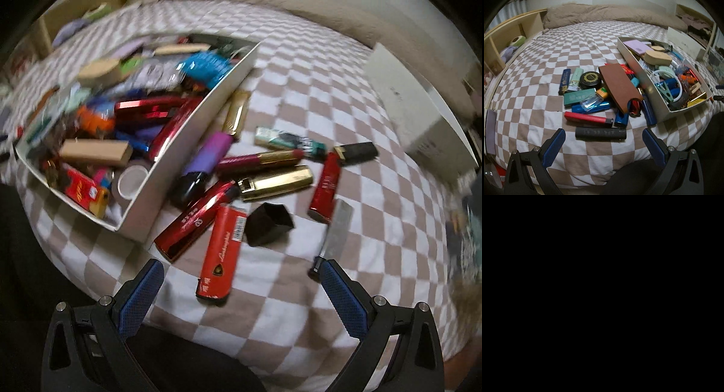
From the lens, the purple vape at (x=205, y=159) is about 15.6 centimeters away.
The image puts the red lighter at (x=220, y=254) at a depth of 12.7 centimeters.
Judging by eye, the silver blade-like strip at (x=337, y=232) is 14.8 centimeters from the camera.
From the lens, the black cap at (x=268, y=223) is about 13.0 centimeters away.
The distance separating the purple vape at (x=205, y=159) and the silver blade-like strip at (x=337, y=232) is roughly 13.3 centimeters.
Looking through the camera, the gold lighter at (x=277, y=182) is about 16.1 centimeters away.
